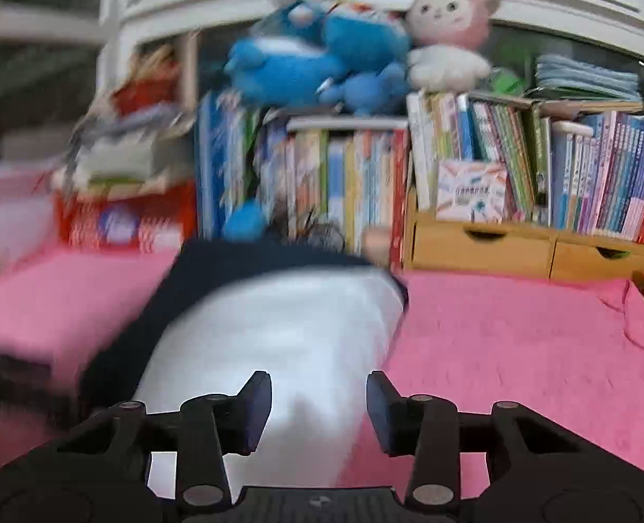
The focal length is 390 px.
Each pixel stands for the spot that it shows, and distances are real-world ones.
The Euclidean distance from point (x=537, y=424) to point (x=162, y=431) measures 8.9 centimetres.
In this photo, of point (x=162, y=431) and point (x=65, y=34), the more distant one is point (x=65, y=34).
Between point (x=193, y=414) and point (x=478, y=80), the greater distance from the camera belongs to point (x=478, y=80).
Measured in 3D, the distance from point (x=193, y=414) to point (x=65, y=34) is 96.9 centimetres.
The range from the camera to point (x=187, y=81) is 60.1 centimetres.
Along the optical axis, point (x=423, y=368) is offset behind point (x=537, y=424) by 27.6 centimetres.
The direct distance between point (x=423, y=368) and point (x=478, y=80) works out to 49.7 centimetres.
